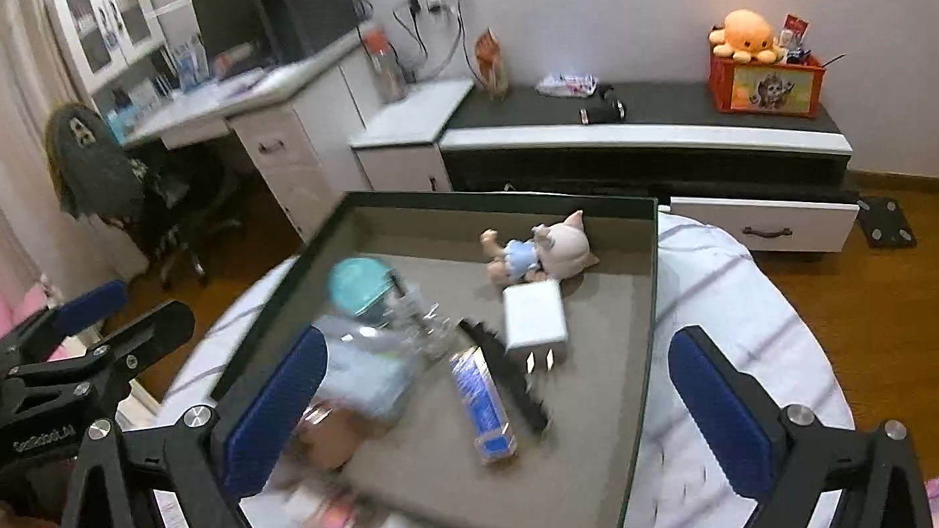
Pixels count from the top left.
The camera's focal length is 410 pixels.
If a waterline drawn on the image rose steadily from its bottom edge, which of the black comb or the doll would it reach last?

The doll

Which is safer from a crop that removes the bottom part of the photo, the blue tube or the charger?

The charger

